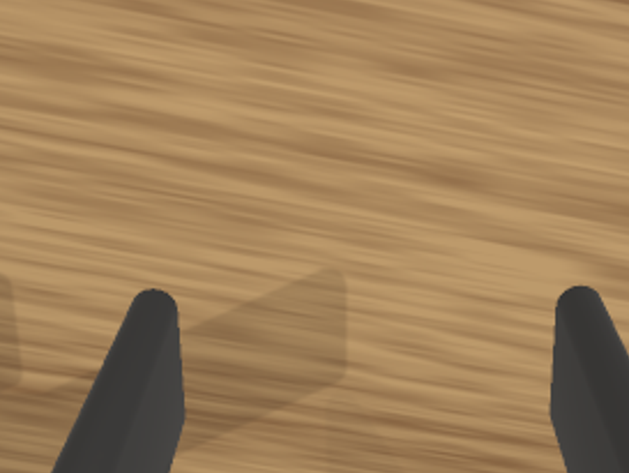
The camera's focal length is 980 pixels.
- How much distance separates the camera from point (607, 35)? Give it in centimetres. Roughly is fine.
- 16 cm.
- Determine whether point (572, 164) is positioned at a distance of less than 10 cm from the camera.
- Nope
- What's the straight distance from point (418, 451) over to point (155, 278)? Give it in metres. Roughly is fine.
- The distance is about 0.06 m.
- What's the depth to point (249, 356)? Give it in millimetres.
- Depth: 185 mm.
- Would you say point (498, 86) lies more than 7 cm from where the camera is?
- Yep
